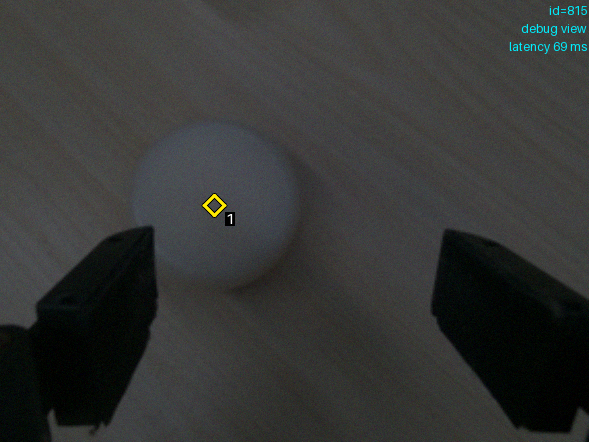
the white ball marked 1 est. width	6.2 centimetres.
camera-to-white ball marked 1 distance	14.4 centimetres.
